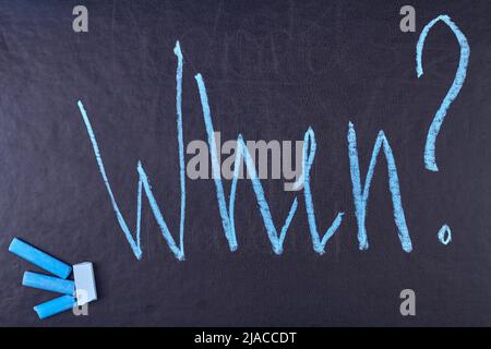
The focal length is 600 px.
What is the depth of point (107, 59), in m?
0.46
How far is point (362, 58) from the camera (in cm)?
46.5
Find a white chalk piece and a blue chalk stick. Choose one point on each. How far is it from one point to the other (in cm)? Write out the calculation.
White chalk piece: at (84, 283), depth ≈ 45.6 cm
Blue chalk stick: at (39, 259), depth ≈ 45.6 cm
Offset across the image ≈ 3.9 cm
Depth offset = 45.6 - 45.6 = 0.0 cm
Total distance = sqrt(offset across the image^2 + depth offset^2) = sqrt(3.9^2 + 0.0^2) = 3.9 cm
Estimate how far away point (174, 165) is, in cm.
46.1
